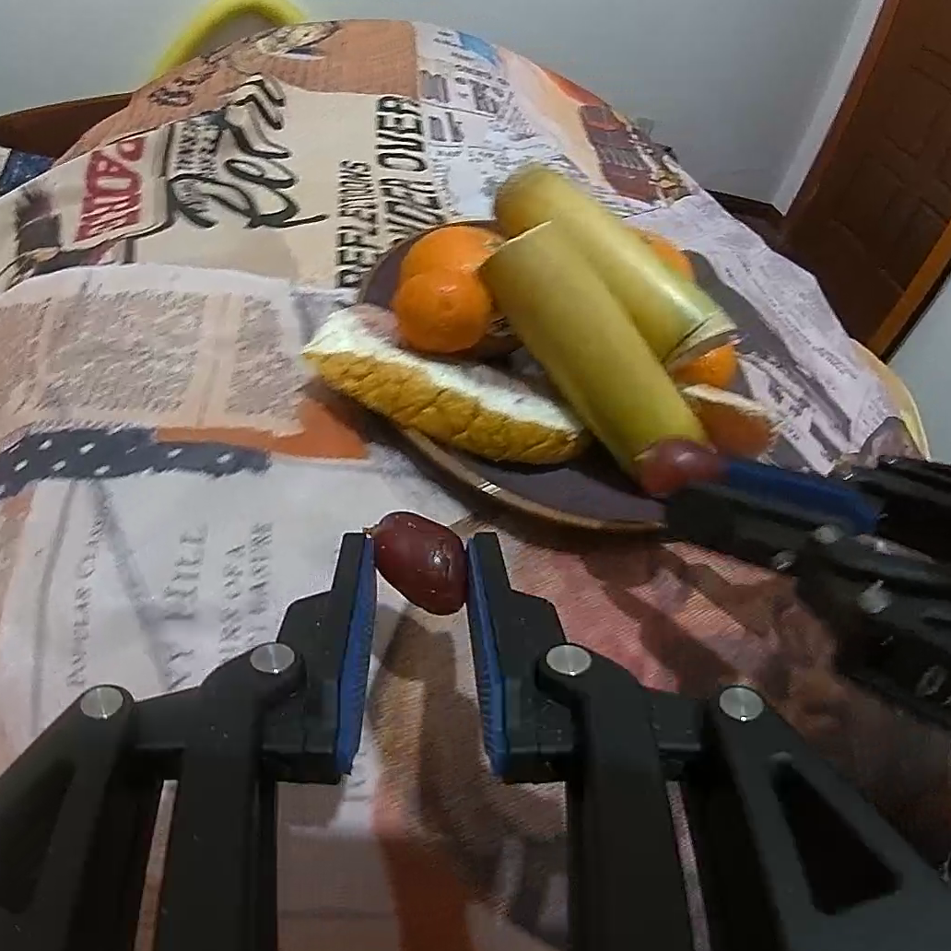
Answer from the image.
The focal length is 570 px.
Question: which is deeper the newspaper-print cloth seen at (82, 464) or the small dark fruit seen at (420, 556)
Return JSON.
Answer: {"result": "newspaper-print cloth"}

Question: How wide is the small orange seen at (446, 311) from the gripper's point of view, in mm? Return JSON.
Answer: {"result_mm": 33}

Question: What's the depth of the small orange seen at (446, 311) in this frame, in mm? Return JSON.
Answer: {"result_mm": 185}

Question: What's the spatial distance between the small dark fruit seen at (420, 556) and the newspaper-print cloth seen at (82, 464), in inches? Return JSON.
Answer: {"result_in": 4.8}

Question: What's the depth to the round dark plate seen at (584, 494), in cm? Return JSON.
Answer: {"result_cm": 20.1}

